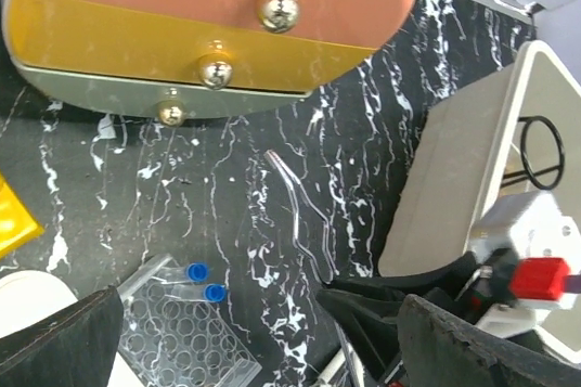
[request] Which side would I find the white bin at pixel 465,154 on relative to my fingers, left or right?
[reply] Right
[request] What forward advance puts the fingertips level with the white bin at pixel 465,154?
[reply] 0.297 m
